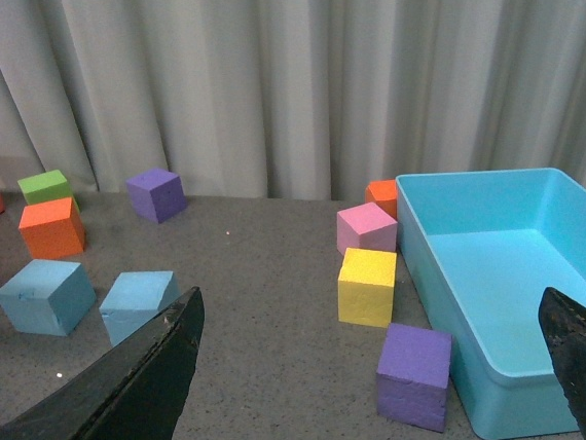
(1) How much distance separates the camera from the blue block at x=48, y=296? Reply in plain English.
Solution: Looks like 419 millimeters.
(2) Where does the blue block at x=48, y=296 sit, left or right, with respect to the gripper? Reply in plain English.
Solution: Should be left.
